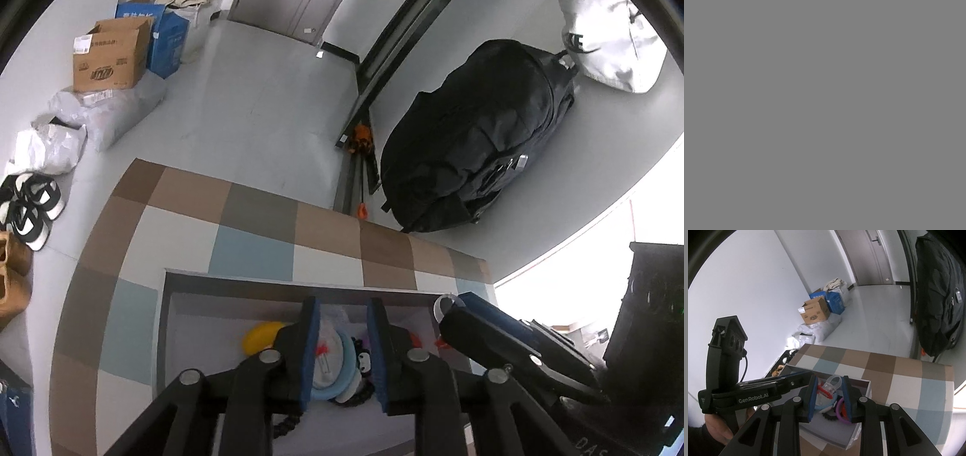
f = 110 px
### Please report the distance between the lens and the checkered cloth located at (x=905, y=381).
about 15.9 centimetres

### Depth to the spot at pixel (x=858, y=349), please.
about 83.0 centimetres

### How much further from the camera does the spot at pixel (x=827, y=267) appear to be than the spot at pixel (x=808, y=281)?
about 18.3 centimetres

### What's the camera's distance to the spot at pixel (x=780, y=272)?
about 80.7 centimetres

